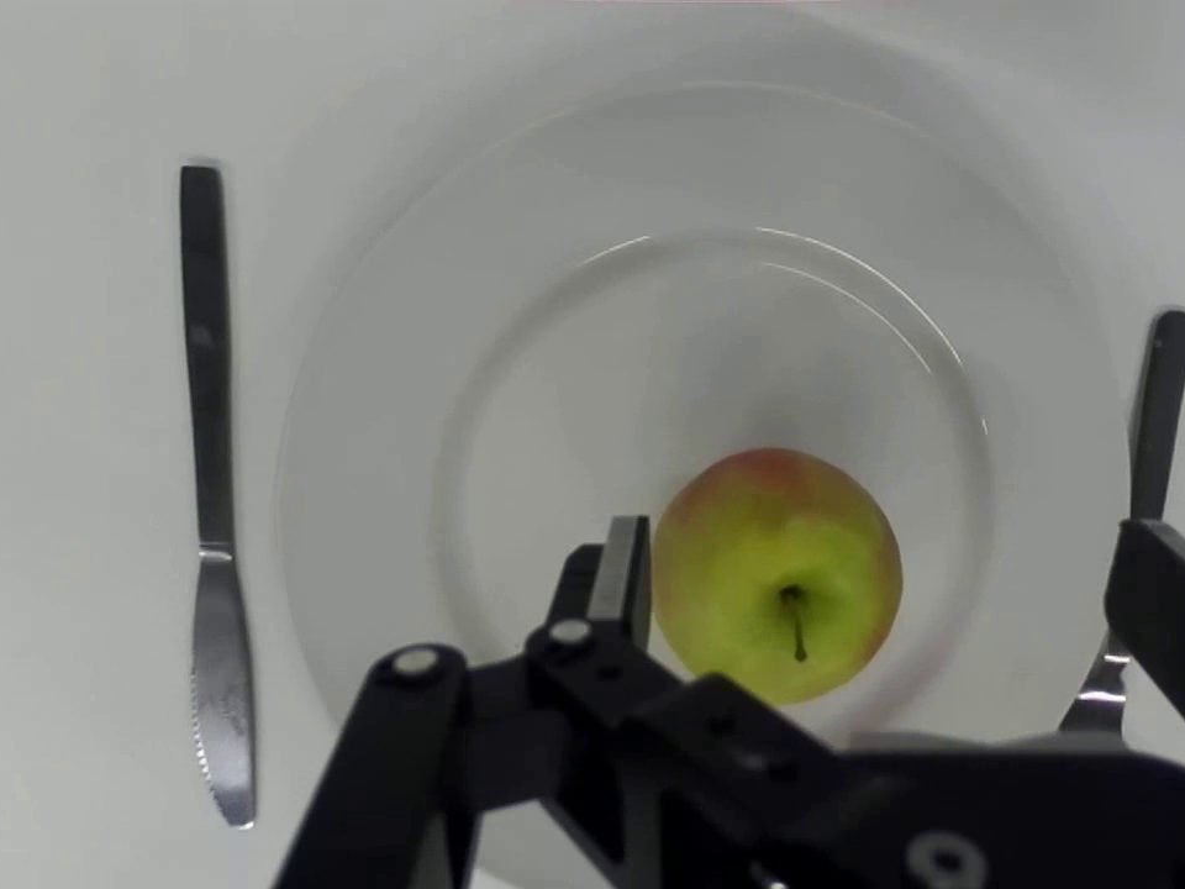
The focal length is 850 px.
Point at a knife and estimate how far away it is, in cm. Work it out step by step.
Location: (215, 480)
Edges: (197, 164), (229, 825)
Size in pixels = sqrt((229 - 197)^2 + (825 - 164)^2) = 662 px
Physical size ≈ 20.4 cm
Distance = focal length * physical size / size in pixels = 850 * 20.4 / 662 = 26.2 cm
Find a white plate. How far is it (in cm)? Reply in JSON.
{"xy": [698, 136], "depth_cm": 25.7}
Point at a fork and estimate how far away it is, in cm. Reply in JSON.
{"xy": [1157, 415], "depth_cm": 29.4}
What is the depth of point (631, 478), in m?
0.27
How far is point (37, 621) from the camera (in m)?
0.25
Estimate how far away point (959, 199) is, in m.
0.27
